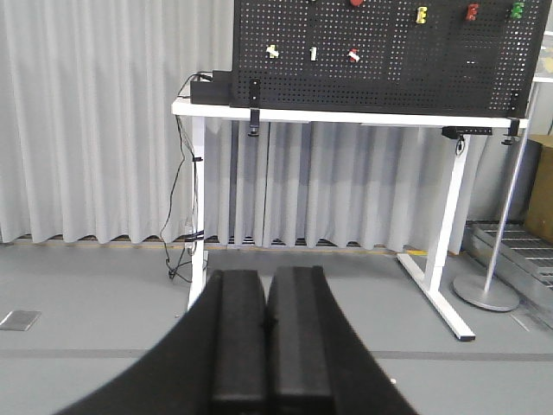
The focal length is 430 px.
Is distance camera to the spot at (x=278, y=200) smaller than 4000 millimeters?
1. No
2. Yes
2
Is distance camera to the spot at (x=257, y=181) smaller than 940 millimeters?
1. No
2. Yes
1
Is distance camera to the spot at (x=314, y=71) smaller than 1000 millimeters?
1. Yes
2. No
2
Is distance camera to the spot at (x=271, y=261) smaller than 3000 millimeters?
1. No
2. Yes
2
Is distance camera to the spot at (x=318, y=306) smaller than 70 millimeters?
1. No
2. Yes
1
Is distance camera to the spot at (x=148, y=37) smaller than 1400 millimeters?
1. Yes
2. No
2
